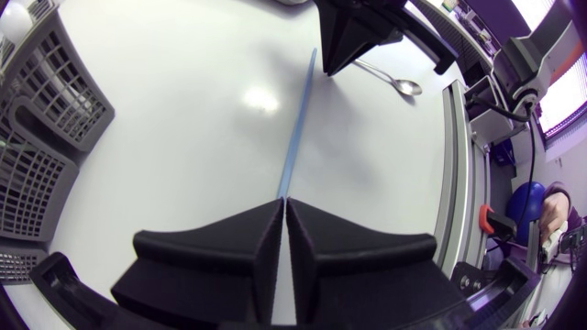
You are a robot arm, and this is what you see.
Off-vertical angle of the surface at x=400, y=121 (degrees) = 90 degrees
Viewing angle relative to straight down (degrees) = 23 degrees
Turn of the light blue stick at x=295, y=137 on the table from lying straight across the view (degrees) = 77 degrees
